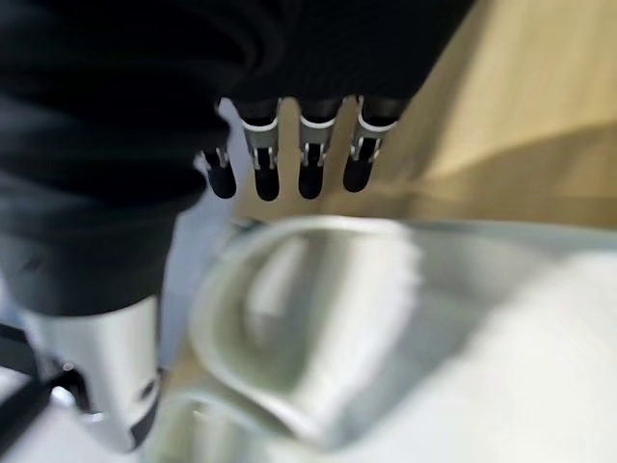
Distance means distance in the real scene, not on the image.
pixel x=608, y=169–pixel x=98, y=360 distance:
0.227 m
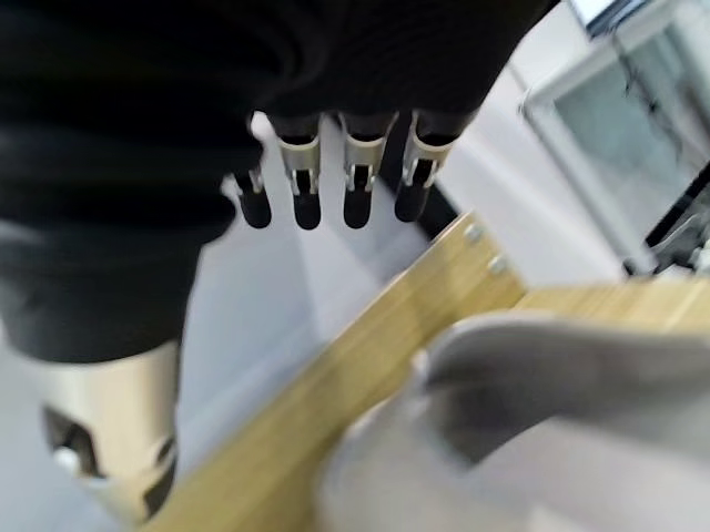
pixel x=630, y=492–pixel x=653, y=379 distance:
0.047 m
